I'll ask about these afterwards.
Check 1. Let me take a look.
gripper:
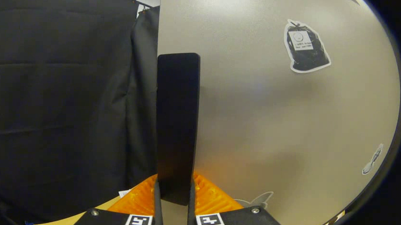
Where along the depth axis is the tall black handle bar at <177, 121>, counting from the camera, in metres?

0.112 meters

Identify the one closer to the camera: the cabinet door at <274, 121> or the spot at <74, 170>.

The cabinet door at <274, 121>

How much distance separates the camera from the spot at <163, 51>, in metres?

0.148 meters

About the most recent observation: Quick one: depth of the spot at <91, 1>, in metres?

0.442 meters

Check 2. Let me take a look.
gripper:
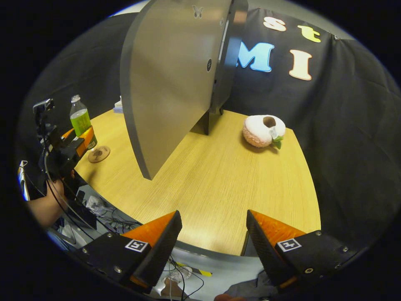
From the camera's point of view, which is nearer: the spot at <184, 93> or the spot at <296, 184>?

The spot at <184, 93>

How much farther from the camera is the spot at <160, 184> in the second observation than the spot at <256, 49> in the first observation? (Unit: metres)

0.180 meters

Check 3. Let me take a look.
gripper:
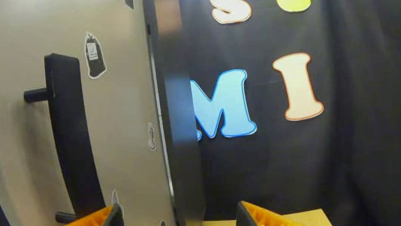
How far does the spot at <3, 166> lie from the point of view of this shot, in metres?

0.093 meters

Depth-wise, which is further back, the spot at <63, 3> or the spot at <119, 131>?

The spot at <119, 131>

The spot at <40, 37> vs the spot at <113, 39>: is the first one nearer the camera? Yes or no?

Yes

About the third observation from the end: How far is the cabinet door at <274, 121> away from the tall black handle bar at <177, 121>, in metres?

0.084 meters

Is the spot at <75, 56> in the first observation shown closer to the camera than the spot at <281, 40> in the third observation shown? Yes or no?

Yes

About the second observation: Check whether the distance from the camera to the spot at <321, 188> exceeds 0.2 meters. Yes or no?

Yes

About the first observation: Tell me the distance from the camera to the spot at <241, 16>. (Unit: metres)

0.115 meters

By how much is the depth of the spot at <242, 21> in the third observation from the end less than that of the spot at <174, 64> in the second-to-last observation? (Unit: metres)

0.028 meters

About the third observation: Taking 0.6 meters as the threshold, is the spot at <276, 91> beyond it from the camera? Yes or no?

Yes

